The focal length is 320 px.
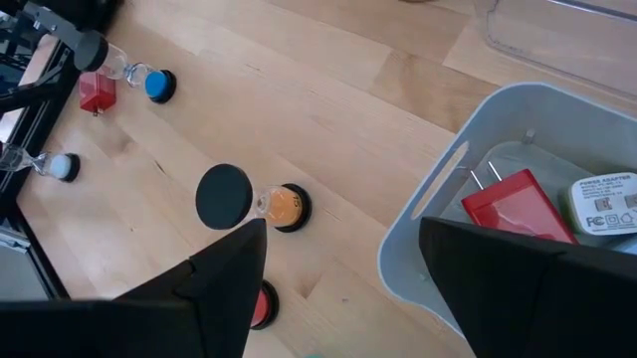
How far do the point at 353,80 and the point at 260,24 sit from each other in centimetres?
14.9

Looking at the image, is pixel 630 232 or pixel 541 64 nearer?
pixel 630 232

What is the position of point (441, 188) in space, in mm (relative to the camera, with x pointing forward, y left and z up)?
(210, -81, -7)

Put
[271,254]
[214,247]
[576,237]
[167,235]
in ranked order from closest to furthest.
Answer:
[214,247]
[576,237]
[271,254]
[167,235]

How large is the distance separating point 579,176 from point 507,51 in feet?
0.355

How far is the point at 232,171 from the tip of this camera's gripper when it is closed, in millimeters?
135

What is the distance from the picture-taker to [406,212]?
0.186 m

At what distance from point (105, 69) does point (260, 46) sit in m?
0.173

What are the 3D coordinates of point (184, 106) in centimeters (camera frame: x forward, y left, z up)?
(40.5, 16.8, 9.0)

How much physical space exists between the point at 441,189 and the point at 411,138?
72 millimetres

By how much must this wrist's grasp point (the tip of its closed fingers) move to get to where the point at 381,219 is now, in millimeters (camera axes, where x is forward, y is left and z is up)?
(162, -43, -16)

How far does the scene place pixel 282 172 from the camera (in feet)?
1.059

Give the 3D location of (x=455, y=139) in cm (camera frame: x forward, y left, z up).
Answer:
(17.9, -7.7, 2.2)

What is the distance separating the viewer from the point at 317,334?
0.278 metres

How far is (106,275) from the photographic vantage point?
41.7cm

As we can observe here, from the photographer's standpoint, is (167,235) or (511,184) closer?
(511,184)

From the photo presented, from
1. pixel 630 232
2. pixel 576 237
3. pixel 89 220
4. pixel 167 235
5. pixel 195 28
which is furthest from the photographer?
pixel 89 220

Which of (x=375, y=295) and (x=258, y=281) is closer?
(x=258, y=281)

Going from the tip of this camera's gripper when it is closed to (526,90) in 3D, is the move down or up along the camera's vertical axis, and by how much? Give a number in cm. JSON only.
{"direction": "up", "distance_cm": 6.5}

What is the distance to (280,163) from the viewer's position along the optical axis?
0.326 metres

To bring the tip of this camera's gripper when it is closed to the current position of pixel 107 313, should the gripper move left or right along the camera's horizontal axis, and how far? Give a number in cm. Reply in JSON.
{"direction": "left", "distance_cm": 3.4}

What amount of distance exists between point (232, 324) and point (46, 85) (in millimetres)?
633

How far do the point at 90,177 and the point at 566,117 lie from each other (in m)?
0.559

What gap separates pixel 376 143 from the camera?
0.933 ft

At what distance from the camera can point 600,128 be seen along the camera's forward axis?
165 millimetres

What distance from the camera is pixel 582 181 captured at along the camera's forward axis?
181mm

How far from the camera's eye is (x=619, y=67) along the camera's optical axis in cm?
21.6
